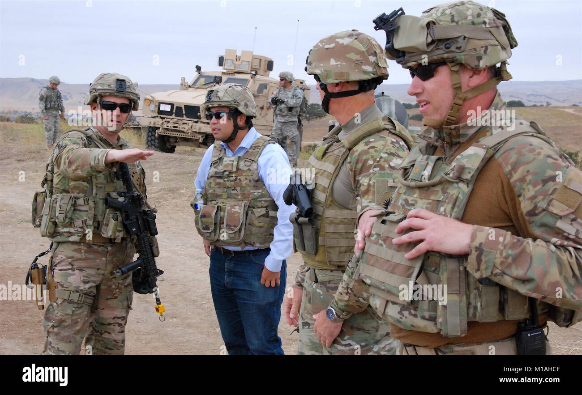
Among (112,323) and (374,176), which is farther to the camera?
(112,323)

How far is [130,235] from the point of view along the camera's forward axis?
12.0 ft

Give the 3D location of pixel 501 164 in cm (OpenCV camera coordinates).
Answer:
(65, -10, 163)

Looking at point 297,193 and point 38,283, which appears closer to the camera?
point 297,193

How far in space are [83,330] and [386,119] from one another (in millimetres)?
2445

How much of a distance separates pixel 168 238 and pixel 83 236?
15.3 ft

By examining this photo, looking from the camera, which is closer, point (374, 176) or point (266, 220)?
point (374, 176)

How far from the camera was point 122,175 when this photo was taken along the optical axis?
12.1 ft

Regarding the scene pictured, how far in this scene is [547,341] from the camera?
1837 millimetres

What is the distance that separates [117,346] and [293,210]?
1.59 meters

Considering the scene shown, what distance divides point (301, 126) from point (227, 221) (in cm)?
1136

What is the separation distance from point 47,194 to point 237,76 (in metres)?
13.4

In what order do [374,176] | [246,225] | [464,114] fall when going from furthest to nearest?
[246,225] > [374,176] > [464,114]

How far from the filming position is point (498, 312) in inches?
65.5

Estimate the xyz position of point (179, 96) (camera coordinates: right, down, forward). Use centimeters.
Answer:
(-332, -299, 1556)

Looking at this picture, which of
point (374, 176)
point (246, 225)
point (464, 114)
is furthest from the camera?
point (246, 225)

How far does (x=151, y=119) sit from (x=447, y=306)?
14428mm

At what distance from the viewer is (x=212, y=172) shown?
3742 millimetres

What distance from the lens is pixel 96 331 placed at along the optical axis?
12.2 ft

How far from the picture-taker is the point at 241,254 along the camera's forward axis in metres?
3.62

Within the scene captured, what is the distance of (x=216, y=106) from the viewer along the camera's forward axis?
3.79 metres

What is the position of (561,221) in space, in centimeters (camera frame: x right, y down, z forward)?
(78, 7, 151)

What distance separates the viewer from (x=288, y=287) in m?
6.18
